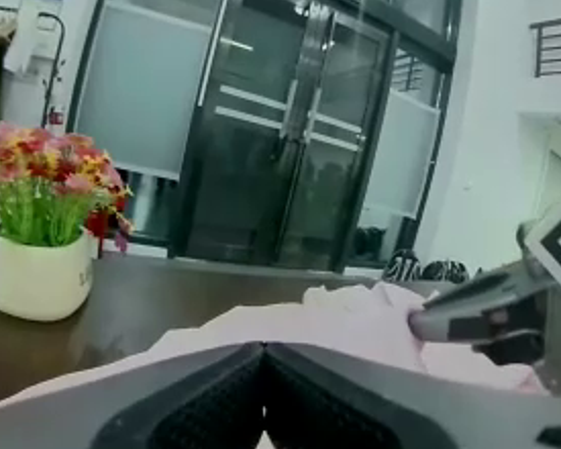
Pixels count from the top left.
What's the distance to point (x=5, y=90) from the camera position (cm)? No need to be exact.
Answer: 140 cm.
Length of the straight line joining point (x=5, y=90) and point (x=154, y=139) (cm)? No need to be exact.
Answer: 110 cm.
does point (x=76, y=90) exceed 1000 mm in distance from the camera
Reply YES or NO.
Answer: YES.
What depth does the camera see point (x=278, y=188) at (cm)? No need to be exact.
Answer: 262 cm.
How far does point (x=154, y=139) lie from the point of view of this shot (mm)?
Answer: 2171 mm.
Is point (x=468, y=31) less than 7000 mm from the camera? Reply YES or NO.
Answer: YES.
